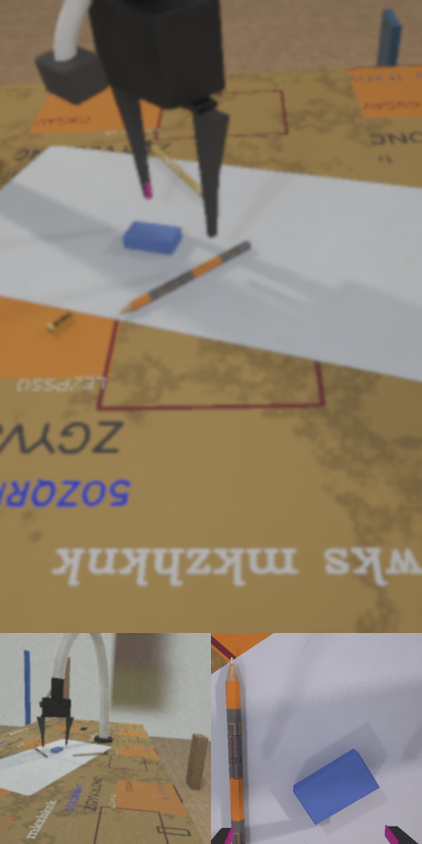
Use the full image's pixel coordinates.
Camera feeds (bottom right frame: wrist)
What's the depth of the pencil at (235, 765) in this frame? ~0.153 metres
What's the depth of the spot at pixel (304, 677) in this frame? ~0.157 metres
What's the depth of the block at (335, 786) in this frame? ~0.153 metres
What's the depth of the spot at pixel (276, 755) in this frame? ~0.162 metres
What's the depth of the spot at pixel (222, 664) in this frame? ~0.152 metres
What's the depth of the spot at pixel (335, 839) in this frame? ~0.174 metres
